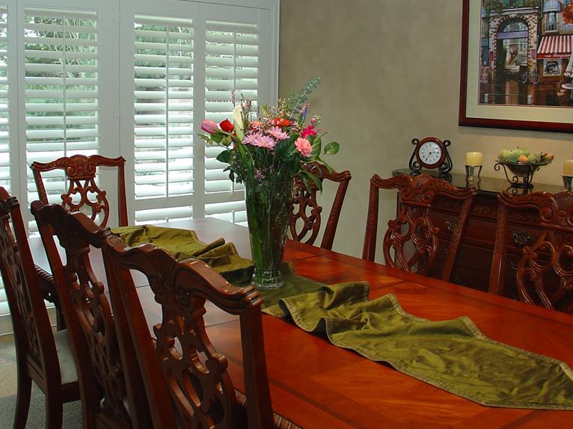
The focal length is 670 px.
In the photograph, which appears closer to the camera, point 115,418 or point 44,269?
point 115,418

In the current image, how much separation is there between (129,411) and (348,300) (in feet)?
2.44

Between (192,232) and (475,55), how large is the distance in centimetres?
190

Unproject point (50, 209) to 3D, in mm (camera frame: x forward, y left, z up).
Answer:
(1929, 685, 15)

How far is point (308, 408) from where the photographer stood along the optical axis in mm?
1496

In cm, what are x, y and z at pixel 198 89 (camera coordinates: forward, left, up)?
(456, 61, 86)

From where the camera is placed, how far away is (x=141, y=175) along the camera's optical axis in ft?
14.4

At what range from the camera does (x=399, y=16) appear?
413cm

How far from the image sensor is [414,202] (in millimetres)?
2758

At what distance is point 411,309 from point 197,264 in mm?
1022

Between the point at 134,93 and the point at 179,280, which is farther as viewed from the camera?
the point at 134,93

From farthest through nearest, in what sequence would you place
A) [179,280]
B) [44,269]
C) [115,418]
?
1. [44,269]
2. [115,418]
3. [179,280]

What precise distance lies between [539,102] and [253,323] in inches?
107

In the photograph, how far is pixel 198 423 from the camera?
151 centimetres

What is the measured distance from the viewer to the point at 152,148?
440 centimetres

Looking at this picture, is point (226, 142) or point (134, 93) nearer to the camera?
point (226, 142)

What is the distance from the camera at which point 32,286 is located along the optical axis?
2.29 m

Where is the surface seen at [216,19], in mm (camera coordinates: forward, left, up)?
(4628, 491, 1372)

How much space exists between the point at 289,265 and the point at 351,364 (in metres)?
0.87

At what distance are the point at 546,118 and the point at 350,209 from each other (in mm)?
1540

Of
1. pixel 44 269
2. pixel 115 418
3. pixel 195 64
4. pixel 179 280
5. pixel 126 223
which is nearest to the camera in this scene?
pixel 179 280

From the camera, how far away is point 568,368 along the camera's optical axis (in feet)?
5.58

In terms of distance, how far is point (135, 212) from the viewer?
442 cm
